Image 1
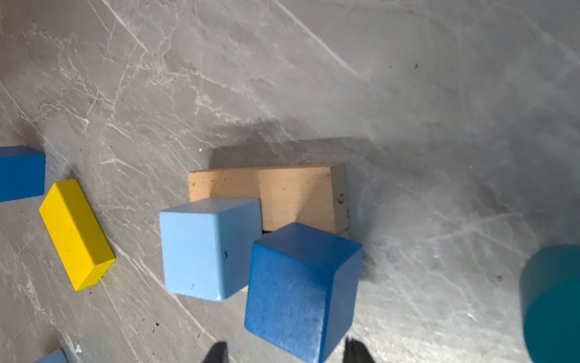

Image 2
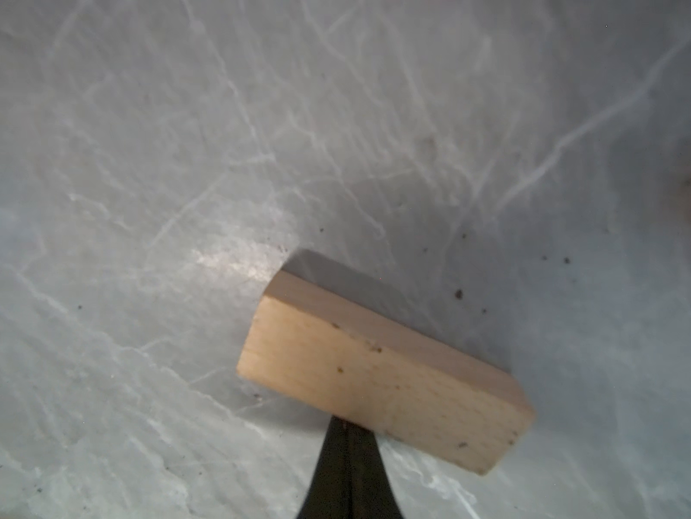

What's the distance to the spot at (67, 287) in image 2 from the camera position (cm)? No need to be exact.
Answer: 9
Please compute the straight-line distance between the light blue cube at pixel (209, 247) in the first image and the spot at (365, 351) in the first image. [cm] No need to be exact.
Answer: 7
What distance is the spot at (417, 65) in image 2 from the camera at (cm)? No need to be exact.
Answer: 6
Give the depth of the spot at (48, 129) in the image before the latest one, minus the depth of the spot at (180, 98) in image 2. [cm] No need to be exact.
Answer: 20
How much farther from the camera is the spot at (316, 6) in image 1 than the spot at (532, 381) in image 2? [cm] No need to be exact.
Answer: 6
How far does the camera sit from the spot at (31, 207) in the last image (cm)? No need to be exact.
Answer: 8
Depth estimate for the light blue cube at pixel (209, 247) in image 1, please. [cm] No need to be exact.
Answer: 14
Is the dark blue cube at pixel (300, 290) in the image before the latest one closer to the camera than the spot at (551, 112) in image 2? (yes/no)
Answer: No
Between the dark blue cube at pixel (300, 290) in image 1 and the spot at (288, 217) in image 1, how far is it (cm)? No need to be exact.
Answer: 4
